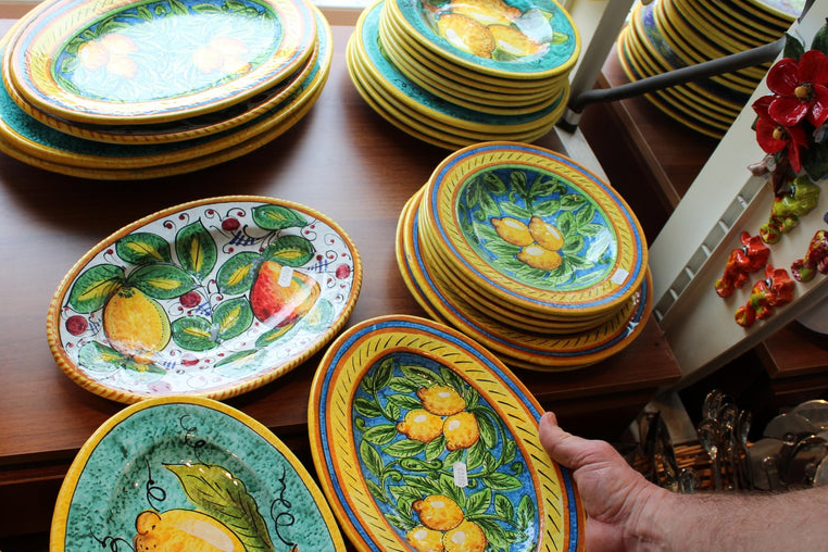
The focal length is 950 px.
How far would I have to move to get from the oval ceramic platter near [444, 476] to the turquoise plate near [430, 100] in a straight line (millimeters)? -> 445 mm.
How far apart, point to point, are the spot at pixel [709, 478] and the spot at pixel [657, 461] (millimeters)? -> 62 mm.
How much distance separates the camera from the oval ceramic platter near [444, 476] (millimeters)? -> 908 mm.
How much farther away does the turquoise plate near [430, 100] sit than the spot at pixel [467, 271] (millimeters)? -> 178 mm.
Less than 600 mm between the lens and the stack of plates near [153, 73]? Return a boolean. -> False
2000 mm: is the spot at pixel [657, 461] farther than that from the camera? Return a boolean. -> False
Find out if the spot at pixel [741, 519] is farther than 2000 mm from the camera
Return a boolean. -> False
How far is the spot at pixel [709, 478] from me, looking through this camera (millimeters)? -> 1114 mm.
